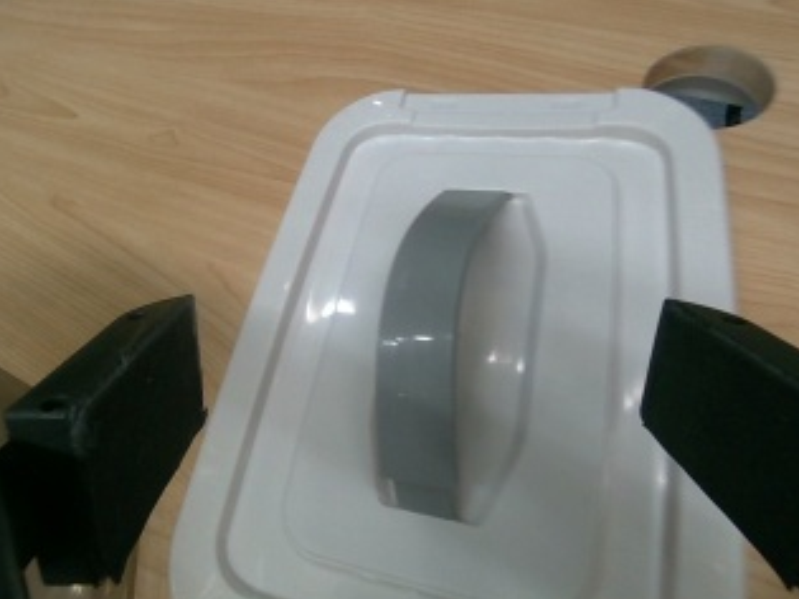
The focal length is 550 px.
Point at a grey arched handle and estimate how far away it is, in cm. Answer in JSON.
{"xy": [424, 283], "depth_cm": 16.5}
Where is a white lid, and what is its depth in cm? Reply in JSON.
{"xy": [587, 529], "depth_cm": 16.8}
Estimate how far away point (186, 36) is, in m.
0.340
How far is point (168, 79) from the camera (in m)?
0.324
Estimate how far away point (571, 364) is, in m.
0.193
